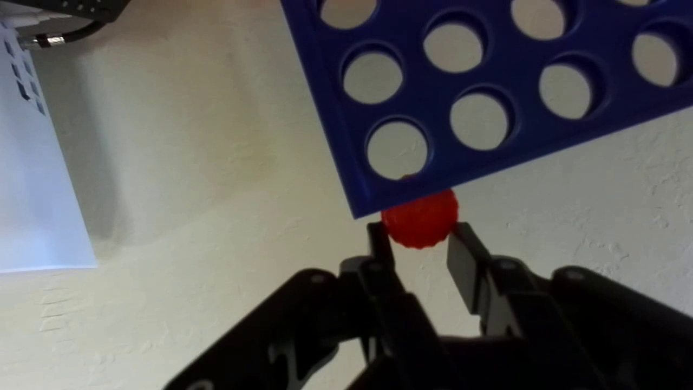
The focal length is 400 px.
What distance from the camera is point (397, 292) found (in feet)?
0.346

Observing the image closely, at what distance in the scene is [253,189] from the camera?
35.4cm

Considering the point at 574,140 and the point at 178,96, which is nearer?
the point at 574,140

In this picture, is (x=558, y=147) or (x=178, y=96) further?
(x=178, y=96)

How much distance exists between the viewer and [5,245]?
25.2 cm

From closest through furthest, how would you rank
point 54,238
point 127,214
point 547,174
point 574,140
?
point 574,140 → point 54,238 → point 547,174 → point 127,214

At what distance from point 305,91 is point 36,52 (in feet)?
0.836

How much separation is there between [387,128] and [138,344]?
295mm

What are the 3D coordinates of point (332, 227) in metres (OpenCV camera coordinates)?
(-0.015, 0.026, 0.348)

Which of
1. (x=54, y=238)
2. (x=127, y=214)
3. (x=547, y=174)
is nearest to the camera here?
(x=54, y=238)

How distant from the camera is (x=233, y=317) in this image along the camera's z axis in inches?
13.89

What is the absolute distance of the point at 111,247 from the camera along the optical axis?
0.362 metres

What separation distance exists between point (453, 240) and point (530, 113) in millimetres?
58

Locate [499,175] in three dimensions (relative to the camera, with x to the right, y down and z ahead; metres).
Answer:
(0.128, -0.019, 0.339)

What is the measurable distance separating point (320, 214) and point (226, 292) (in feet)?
0.359

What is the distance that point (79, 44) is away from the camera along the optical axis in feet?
1.200

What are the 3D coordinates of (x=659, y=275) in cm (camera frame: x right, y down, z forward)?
(25.5, 6.5, 32.7)

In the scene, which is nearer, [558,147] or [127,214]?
[558,147]

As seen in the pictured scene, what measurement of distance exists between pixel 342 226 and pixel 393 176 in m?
0.062

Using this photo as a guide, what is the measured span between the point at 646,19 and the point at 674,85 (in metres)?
0.028

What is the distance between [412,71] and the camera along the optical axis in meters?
0.162

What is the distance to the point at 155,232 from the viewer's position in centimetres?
35.9

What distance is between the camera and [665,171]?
330 mm
